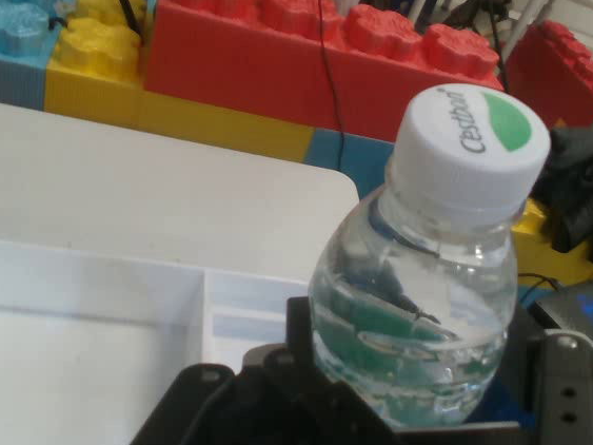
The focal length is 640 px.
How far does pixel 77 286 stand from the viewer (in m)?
0.53

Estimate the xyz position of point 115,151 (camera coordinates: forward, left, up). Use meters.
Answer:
(0.747, 0.213, 0.084)

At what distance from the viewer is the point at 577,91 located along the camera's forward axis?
7.672 ft

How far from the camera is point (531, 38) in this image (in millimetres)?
2681

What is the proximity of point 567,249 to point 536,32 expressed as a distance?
1624 mm

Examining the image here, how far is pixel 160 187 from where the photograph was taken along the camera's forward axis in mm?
725

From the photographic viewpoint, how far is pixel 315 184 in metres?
0.83

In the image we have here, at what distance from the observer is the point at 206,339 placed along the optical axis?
48.7 cm

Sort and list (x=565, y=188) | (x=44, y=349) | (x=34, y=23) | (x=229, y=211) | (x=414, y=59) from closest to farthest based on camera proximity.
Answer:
1. (x=44, y=349)
2. (x=229, y=211)
3. (x=34, y=23)
4. (x=414, y=59)
5. (x=565, y=188)

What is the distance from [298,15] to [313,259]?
18.72 inches

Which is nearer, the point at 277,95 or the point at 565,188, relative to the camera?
the point at 277,95

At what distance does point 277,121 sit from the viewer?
1.11 metres

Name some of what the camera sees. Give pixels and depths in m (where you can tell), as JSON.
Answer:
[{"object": "held bottle", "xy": [425, 311]}, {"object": "white box", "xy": [72, 281], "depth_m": 0.528}]

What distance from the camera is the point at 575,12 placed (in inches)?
125.79

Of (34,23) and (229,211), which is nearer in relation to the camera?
(229,211)

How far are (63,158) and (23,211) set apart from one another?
0.10m

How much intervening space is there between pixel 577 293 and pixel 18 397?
95.9cm

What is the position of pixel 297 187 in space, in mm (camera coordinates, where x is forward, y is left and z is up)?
(809, -1, 45)
